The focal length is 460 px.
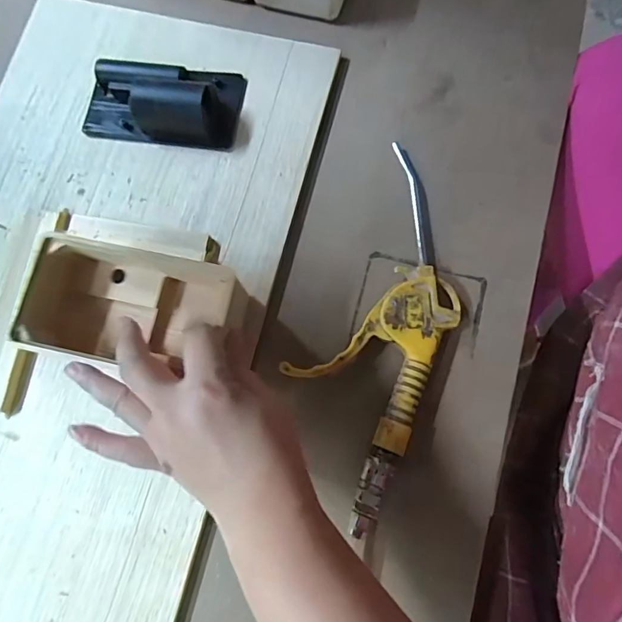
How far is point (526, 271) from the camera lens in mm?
329

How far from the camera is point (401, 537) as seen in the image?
11.98 inches

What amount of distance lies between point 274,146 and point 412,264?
0.137 meters

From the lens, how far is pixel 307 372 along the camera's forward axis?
306 millimetres

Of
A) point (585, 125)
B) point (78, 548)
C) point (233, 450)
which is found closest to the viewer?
point (233, 450)

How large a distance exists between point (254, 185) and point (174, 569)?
10.49 inches

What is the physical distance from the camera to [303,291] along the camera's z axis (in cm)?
33.3

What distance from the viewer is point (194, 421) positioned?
227 mm

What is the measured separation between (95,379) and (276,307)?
127 mm

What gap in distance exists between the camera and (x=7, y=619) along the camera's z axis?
11.19 inches

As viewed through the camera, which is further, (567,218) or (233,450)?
(567,218)

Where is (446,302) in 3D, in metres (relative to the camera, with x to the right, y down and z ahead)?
(0.094, -0.006, 0.318)

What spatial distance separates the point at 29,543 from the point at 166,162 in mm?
279

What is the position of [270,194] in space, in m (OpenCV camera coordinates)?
(-0.030, -0.086, 0.336)

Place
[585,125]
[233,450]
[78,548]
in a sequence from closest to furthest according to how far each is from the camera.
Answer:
[233,450] → [78,548] → [585,125]

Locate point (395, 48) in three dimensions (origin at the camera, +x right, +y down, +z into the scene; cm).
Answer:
(6.8, -21.3, 37.1)

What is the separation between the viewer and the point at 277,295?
1.082ft

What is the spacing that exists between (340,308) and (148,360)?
0.461 feet

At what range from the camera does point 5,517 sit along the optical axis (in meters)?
0.300

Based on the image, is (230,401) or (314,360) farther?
(314,360)

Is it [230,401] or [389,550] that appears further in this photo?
[389,550]

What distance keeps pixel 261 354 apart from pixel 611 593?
0.224 metres

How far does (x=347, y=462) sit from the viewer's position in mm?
310
